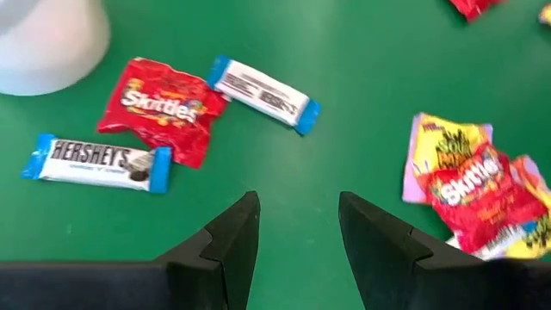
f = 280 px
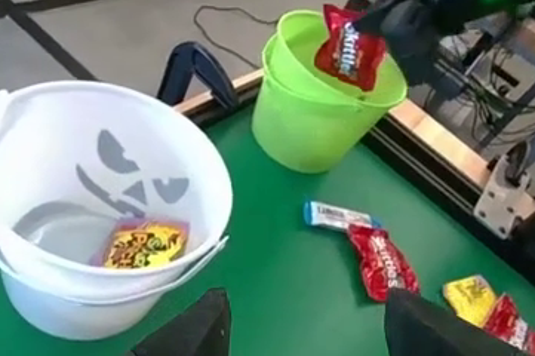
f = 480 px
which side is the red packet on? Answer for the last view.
Right
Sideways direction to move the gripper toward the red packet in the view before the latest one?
Left
